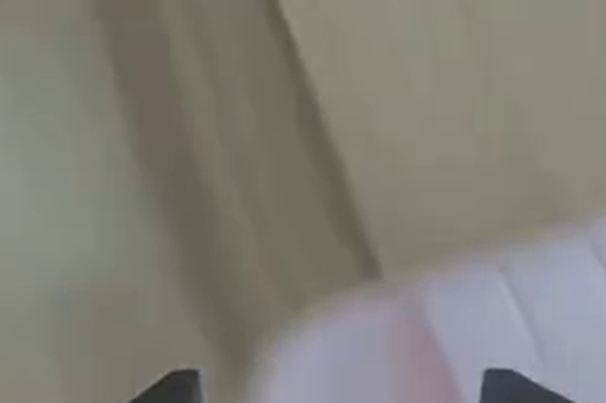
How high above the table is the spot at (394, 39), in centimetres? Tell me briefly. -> It's 14.4 centimeters up.
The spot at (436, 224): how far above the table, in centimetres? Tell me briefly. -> It's 14.4 centimeters up.
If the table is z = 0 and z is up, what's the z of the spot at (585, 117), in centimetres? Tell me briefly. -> Its height is 14.4 centimeters.
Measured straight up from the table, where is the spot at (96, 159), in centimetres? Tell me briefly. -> Its height is 0.0 centimeters.
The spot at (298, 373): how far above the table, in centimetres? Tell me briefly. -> Its height is 18.2 centimeters.
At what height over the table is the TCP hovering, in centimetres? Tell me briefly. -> I'd estimate 28.3 centimeters.
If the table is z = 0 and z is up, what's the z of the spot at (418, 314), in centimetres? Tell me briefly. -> It's 18.5 centimeters up.
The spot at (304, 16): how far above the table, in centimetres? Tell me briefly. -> It's 14.4 centimeters up.
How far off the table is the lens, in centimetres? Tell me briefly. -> The camera is at 39.2 centimeters.
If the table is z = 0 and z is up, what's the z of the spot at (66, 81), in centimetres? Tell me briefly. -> Its height is 0.0 centimeters.
